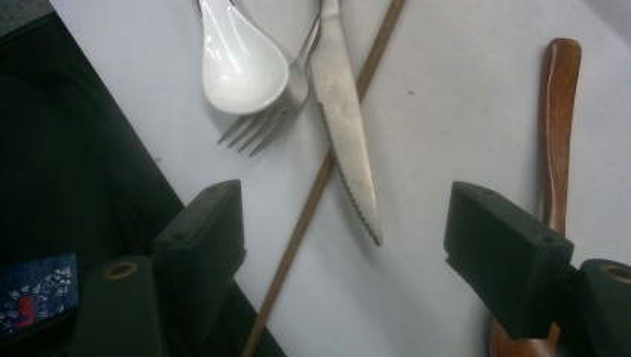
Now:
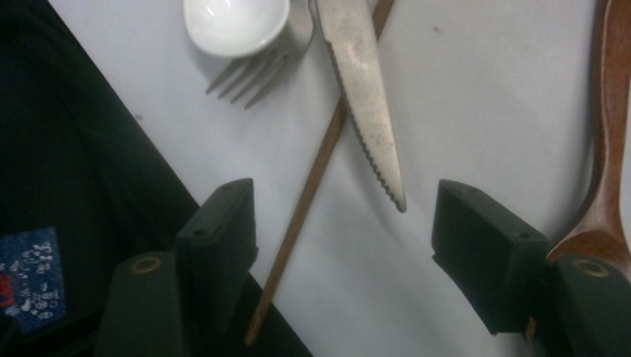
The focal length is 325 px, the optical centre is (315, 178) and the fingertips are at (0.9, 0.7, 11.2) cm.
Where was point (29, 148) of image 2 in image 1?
[58, 183]
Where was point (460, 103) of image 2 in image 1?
[431, 154]
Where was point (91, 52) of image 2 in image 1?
[121, 105]
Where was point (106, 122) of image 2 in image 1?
[127, 162]
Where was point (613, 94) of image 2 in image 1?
[557, 149]
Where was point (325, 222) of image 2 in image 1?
[316, 253]
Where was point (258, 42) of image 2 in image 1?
[262, 102]
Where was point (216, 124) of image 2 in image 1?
[225, 168]
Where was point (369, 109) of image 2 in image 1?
[352, 158]
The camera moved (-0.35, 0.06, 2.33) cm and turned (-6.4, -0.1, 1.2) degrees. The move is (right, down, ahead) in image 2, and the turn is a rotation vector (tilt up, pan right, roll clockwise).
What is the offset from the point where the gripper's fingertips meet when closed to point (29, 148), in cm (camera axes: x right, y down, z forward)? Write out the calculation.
Same point in image 1: (58, 183)
Lens distortion: small
Without the rotation = (58, 183) rotated by (6.4, 0.1, -1.2) degrees = (58, 152)
Shift in x = 58 - 29 = 29 px
Pixels from centre = 58 - 315 = -257 px
Depth = (focal length · move right - pixels from centre · move ahead) / shift = (325 · (-0.35) - (-257) · 2.33) / 29 = (-113.75 - (-598.81)) / 29 = 485.06 / 29 = 16.7 cm
Right of the camera ≈ -14.9 cm
Down from the camera ≈ -1.6 cm
Offset = (right, down, depth) - fingertips = (-14.9, -1.6, 16.7) - (0.9, 0.7, 11.2) = (-15.8, -2.3, 5.5) cm
Is that point where the fingertips would close? no
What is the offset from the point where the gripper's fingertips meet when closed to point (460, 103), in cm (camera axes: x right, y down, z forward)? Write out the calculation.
Same point in image 1: (431, 154)
Lens distortion: small
Without the rotation = (431, 154) rotated by (6.4, 0.1, -1.2) degrees = (432, 115)
Shift in x = 432 - 460 = -28 px
Pixels from centre = 432 - 315 = 117 px
Depth = (focal length · move right - pixels from centre · move ahead) / shift = (325 · (-0.35) - 117 · 2.33) / (-28) = (-113.75 - 272.61) / (-28) = -386.36 / (-28) = 13.8 cm
Right of the camera = (x - centre x) · depth / focal length = (460 - 315) · 13.8 / 325 = 6.2 cm
Down from the camera = (y - centre y) · depth / focal length = (103 - 178) · 13.8 / 325 = -3.2 cm
Offset = (right, down, depth) - fingertips = (6.2, -3.2, 13.8) - (0.9, 0.7, 11.2) = (5.3, -3.9, 2.6) cm
Is that point where the fingertips would close? no
